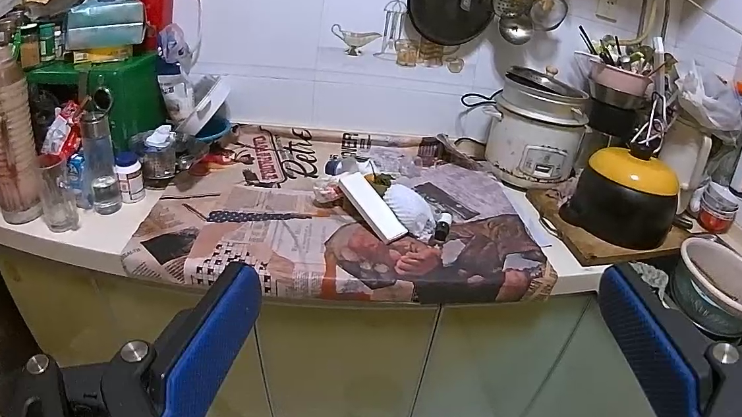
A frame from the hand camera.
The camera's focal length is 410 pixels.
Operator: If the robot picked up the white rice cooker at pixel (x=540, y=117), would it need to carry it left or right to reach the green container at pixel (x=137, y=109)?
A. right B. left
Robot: B
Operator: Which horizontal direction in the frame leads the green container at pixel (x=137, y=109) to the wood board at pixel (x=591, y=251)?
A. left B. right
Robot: B
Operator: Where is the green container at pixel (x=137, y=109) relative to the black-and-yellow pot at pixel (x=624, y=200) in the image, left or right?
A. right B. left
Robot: B
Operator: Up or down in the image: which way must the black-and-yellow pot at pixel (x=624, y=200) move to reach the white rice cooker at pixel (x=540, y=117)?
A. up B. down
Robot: A
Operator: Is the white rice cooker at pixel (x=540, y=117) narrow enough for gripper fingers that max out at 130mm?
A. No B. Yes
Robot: A
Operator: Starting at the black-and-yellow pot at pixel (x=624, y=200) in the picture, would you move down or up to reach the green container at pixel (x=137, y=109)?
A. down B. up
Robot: B
